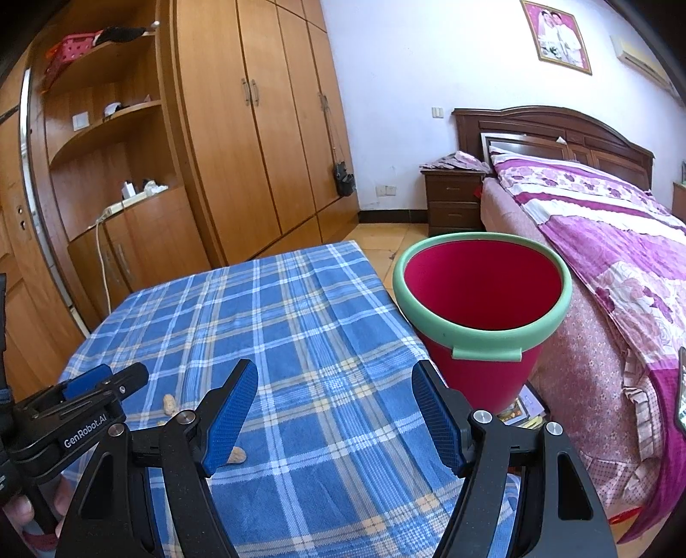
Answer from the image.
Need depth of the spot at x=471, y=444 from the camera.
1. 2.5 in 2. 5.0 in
1.
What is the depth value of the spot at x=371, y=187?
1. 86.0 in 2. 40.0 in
1.
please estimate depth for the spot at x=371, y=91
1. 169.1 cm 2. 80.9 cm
1.
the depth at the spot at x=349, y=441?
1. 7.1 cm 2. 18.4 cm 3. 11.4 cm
2.
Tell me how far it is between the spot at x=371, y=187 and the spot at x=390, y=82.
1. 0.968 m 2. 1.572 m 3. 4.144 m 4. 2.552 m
1.
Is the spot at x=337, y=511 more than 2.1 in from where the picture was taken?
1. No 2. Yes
2.
